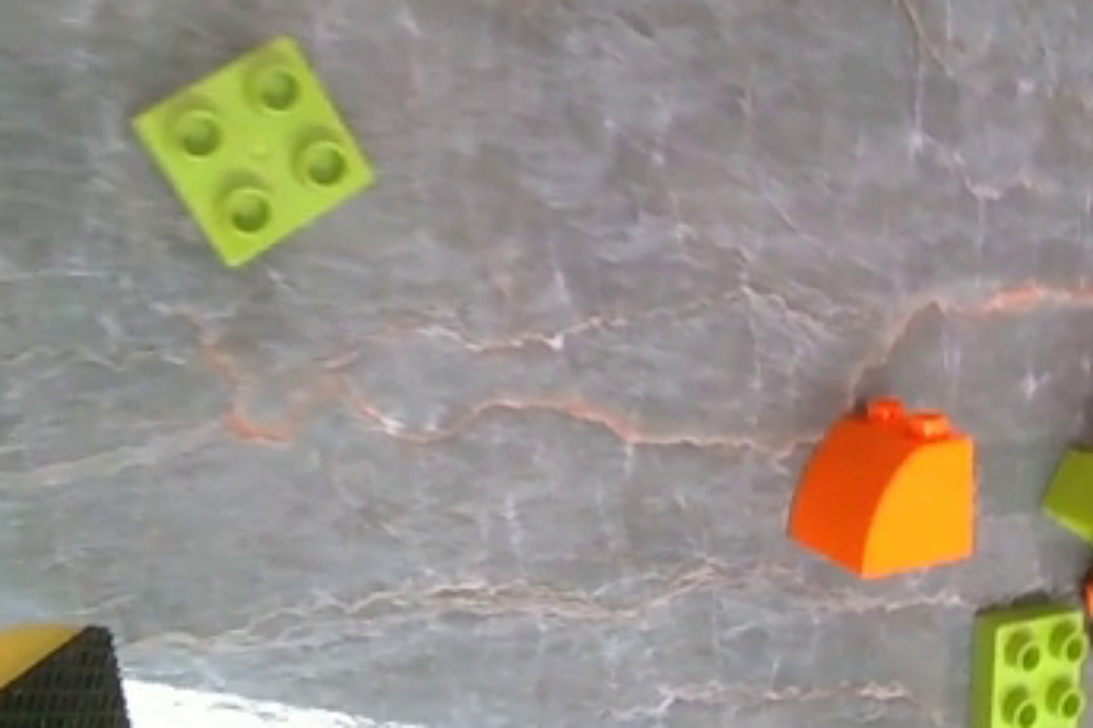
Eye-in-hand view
Would the long green brick at (1024, 723) be cut away before the middle if you cropped the photo bit by bit from its right side?
Yes
Pushing the long green brick at (1024, 723) from its right side in the image, would it travel toward the middle or the edge of the photo?
The middle
